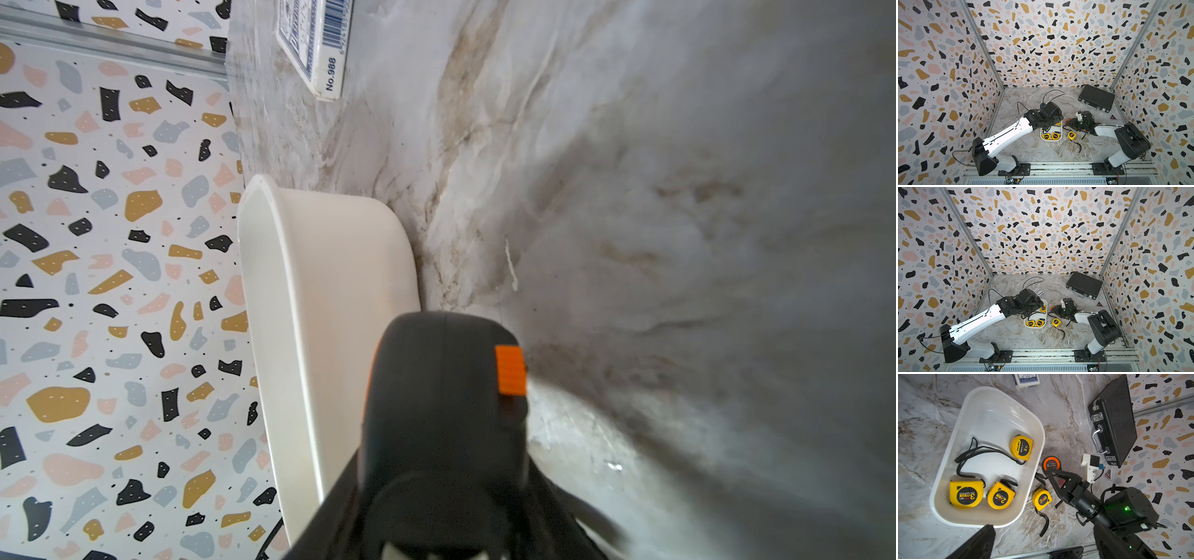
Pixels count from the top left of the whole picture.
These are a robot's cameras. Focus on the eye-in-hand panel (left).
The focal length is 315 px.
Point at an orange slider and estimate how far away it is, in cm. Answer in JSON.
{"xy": [510, 368], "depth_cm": 7.3}
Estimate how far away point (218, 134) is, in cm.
62.8
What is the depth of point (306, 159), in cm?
28.8
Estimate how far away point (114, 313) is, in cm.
53.7
